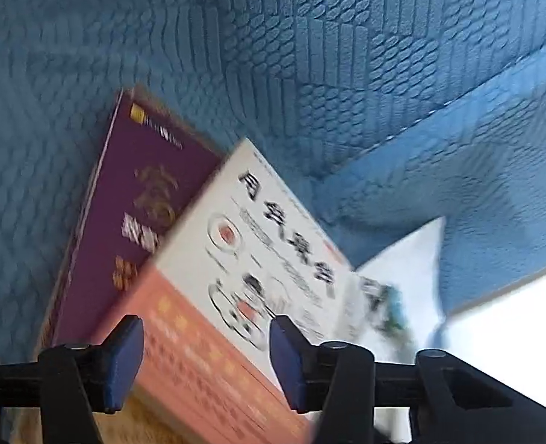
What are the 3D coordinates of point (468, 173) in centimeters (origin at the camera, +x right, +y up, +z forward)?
(20.9, 5.0, 44.6)

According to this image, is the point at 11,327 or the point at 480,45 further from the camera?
the point at 480,45

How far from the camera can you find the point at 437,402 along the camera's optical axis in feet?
0.249

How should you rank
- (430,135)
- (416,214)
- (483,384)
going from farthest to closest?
(416,214), (430,135), (483,384)

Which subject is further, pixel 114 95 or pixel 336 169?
pixel 336 169

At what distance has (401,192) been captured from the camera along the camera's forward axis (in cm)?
44.8

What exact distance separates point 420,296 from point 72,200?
482 mm

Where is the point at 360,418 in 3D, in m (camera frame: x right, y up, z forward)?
(0.016, -0.034, 0.073)

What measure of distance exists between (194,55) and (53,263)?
0.761 ft

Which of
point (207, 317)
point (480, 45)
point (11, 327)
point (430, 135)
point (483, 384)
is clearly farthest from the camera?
point (430, 135)

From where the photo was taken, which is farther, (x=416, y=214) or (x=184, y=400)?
(x=416, y=214)

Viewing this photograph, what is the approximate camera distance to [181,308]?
0.795 ft

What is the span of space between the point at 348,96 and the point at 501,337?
537 millimetres

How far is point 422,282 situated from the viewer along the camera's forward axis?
0.591m

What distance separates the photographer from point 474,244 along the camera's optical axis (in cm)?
58.6

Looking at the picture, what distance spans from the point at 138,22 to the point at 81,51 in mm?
69

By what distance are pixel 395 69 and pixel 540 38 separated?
0.473 feet

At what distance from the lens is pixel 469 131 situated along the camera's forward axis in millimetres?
383

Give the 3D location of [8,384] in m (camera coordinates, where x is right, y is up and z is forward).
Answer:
(-0.053, -0.034, 0.077)

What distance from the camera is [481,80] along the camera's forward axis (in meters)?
0.368

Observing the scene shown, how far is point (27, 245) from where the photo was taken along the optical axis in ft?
0.693

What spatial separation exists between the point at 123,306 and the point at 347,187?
0.286m

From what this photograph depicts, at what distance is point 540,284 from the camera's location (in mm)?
678
